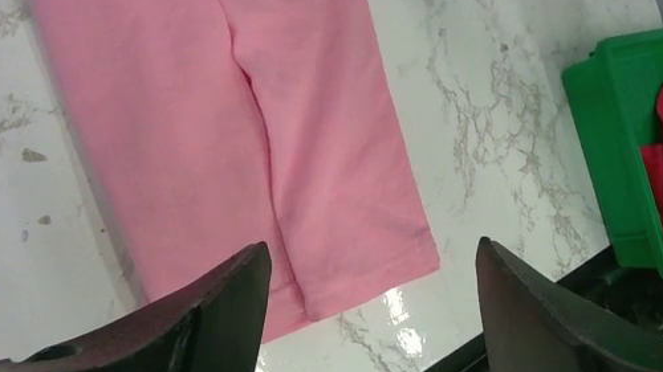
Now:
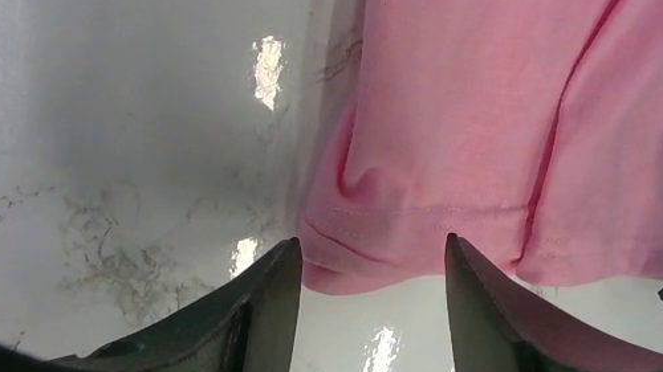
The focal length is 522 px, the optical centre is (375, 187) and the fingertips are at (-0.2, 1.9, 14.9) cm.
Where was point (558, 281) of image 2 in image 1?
[333, 311]
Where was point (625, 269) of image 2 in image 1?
[394, 282]
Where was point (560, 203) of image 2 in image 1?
[306, 268]
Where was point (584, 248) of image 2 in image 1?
[342, 284]
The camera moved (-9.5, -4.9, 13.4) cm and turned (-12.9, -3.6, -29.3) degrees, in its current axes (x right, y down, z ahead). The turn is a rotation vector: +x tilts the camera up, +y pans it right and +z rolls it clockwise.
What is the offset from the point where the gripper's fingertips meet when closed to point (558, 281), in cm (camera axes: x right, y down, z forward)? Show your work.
Match in image 1: (333, 311)
Lens distortion: small
Corrected for the turn = (333, 311) rotated by (12.9, 3.6, 29.3) degrees = (340, 169)
Disparity in x = 340 − 558 = -218 px
Pixels from centre = 340 − 375 = -35 px
Depth = (focal length × move right − pixels from centre × move ahead) ÷ disparity = (522 × (-9.5) − (-35) × 13.4) ÷ (-218) = (-4959 − (-469)) ÷ (-218) = -4490 ÷ (-218) = 20.6 cm
Right of the camera = (x − centre x) × depth ÷ focal length = (558 − 375) × 20.6 ÷ 522 = 7.2 cm
Down from the camera = (y − centre y) × depth ÷ focal length = (281 − 187) × 20.6 ÷ 522 = 3.7 cm
From the fingertips = (right, down, depth) − fingertips = (7.2, 3.7, 20.6) − (-0.2, 1.9, 14.9) = (7.4, 1.8, 5.7) cm
Would closing now pinch that exact spot? no
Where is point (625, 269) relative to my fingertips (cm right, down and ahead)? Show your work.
Match in image 1: (394, 282)
Lens distortion: small
Corrected for the turn = (394, 282) rotated by (12.9, 3.6, 29.3) degrees = (406, 174)
Disparity in x = 406 − 625 = -219 px
Pixels from centre = 406 − 375 = 31 px
Depth = (focal length × move right − pixels from centre × move ahead) ÷ disparity = (522 × (-9.5) − 31 × 13.4) ÷ (-219) = (-4959 − 415.4) ÷ (-219) = -5374.4 ÷ (-219) = 24.5 cm
Right of the camera = (x − centre x) × depth ÷ focal length = (625 − 375) × 24.5 ÷ 522 = 11.7 cm
Down from the camera = (y − centre y) × depth ÷ focal length = (269 − 187) × 24.5 ÷ 522 = 3.8 cm
From the fingertips = (right, down, depth) − fingertips = (11.7, 3.8, 24.5) − (-0.2, 1.9, 14.9) = (11.9, 1.9, 9.6) cm
Would closing now pinch that exact spot? no
